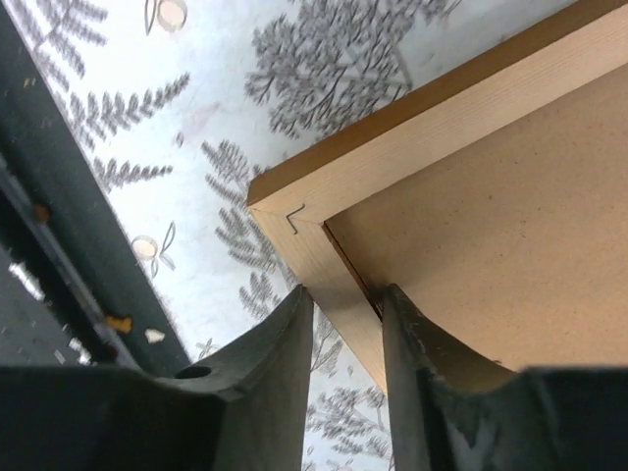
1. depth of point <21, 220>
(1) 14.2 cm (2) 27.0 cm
(1)
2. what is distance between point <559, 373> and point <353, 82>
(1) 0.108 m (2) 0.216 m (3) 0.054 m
(1)
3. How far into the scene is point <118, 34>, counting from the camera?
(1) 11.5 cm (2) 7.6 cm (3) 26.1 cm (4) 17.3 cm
(1)
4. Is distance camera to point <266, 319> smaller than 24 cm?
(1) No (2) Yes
(2)
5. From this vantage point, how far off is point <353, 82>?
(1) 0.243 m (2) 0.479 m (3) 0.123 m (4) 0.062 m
(3)
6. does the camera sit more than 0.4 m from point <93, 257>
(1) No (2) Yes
(1)
